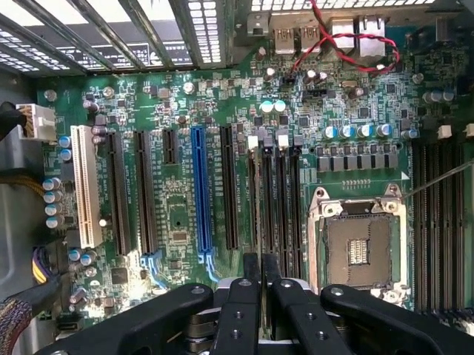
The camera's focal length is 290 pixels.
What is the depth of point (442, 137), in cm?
20.3
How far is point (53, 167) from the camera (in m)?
0.21
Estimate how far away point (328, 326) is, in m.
0.08
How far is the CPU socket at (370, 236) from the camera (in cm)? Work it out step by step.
True size ≈ 7.7 cm
Opposite edges: (307, 239), (406, 235)
Size in the image = sqrt((406 - 307)^2 + (239 - 235)^2) = 99 px
Distance = focal length * true size / size in the image = 290 * 7.7 / 99 = 22.6 cm
